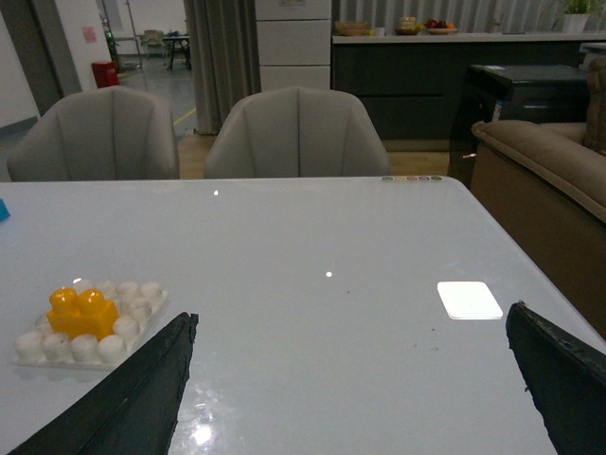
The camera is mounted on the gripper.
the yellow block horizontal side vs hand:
Left.
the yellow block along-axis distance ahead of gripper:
23 centimetres.
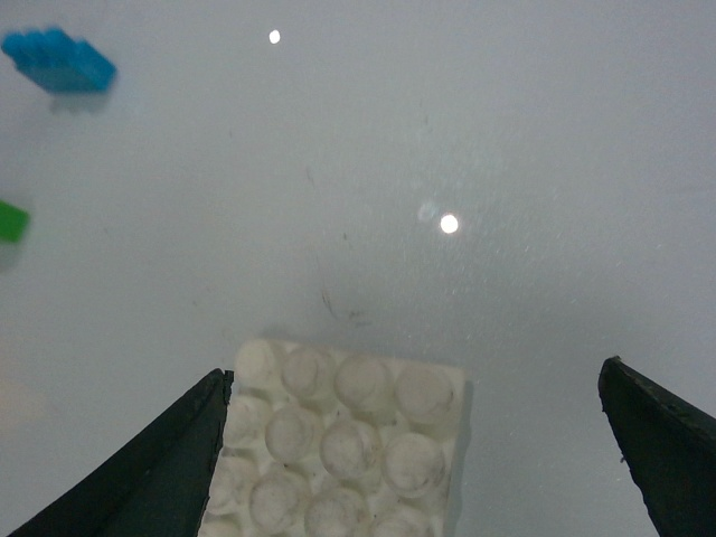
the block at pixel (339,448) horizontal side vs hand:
Left.
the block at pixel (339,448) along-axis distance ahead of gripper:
6 centimetres.
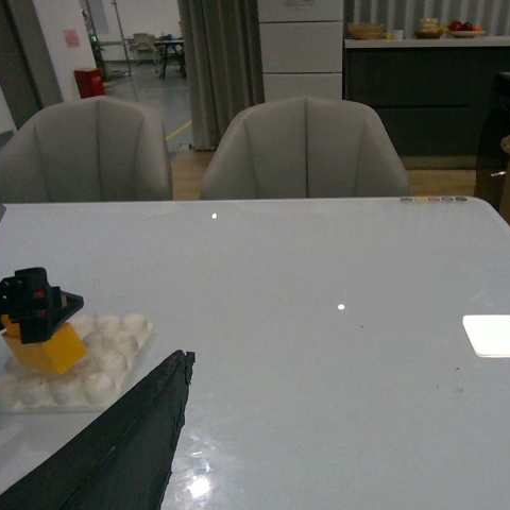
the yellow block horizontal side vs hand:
Left.
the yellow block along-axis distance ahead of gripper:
21 centimetres.
